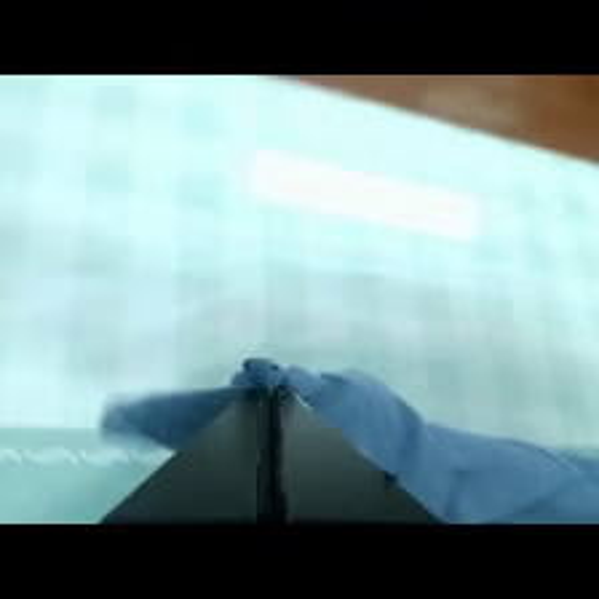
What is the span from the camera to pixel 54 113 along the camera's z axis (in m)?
0.506

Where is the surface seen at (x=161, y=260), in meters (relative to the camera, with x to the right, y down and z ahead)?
(-0.091, -0.038, 0.498)

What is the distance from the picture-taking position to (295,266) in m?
0.549

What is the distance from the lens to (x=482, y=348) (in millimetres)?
605

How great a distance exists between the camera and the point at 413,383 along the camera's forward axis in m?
0.555

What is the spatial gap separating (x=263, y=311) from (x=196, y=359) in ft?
0.240

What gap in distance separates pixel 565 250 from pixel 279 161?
34.7 cm

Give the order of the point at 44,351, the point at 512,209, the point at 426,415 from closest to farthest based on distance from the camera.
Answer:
the point at 44,351 < the point at 426,415 < the point at 512,209

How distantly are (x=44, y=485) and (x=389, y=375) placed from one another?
0.938 feet

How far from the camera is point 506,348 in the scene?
24.36 inches

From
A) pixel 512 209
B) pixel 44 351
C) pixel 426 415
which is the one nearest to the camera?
pixel 44 351

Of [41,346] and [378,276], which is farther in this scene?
[378,276]

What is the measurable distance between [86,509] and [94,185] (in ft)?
0.792

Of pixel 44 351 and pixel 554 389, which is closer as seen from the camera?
pixel 44 351

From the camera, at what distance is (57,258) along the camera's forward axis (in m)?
0.463

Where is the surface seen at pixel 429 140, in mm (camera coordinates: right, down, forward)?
(160, -181, 685)

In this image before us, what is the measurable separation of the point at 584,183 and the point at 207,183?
0.487 metres

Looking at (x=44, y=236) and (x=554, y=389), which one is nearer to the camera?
(x=44, y=236)

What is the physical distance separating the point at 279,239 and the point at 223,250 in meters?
0.055

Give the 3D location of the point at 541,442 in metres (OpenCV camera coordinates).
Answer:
(0.242, 0.122, 0.591)

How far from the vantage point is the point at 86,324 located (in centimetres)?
45.3

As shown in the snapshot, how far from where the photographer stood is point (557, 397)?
623 mm

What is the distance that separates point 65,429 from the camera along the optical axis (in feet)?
1.384
